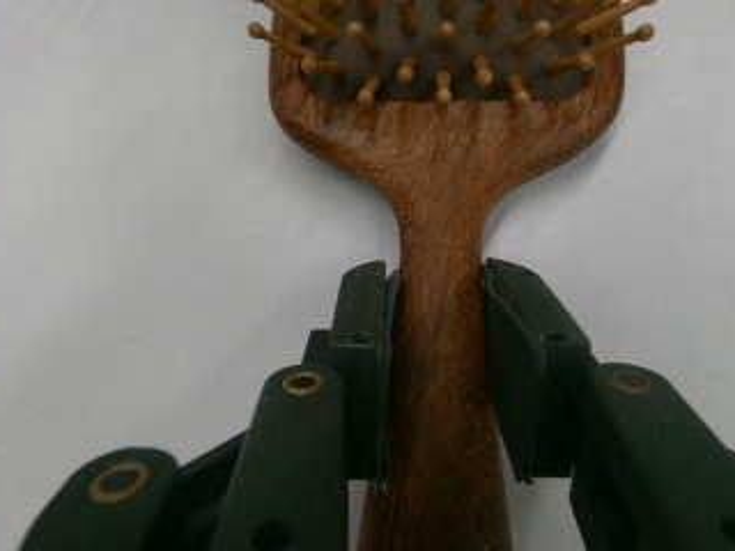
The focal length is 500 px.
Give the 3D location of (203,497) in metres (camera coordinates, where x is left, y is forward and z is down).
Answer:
(0.020, 0.062, 0.028)

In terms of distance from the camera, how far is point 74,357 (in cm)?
12.0

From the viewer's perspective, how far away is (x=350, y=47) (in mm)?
92

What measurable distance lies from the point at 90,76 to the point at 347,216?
0.283 ft

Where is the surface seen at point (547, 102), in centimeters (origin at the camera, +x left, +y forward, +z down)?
(-3.4, 9.3, -3.3)

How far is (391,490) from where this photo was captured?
0.263ft

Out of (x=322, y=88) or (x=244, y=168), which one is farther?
(x=244, y=168)

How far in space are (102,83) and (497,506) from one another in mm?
145

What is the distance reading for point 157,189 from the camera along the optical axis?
0.425 ft

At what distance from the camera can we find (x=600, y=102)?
93 mm

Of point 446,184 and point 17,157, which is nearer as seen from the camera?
point 446,184

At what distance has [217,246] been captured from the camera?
0.123m

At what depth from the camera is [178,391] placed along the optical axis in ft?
0.377

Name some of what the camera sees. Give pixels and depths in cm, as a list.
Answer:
- brown handle [446, 379]: 8.4 cm

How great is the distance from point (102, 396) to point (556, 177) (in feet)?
0.389

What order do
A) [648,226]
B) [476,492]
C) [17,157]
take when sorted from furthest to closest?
1. [17,157]
2. [648,226]
3. [476,492]

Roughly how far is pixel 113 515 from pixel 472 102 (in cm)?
8.3

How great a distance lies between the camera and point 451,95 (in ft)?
0.302
